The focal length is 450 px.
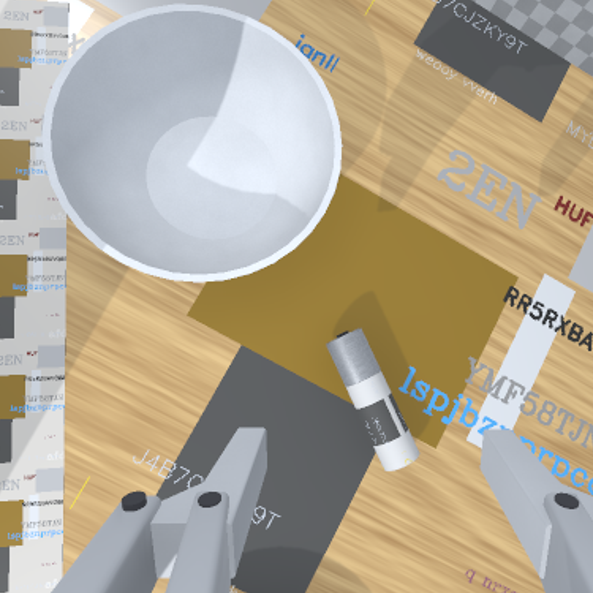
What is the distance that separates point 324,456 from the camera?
20.7 cm

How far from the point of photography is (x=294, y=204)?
0.211 meters

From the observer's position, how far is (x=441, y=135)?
234mm

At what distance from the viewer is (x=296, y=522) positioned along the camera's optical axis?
0.202 meters

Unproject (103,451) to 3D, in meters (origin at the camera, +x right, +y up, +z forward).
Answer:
(-0.085, -0.070, 0.206)

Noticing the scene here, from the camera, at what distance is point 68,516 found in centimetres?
20.1

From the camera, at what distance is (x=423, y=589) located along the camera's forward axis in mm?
198

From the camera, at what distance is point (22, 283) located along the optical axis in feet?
0.711

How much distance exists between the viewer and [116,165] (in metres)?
0.213

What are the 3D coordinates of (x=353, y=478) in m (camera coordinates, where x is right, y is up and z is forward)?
(0.028, -0.088, 0.206)
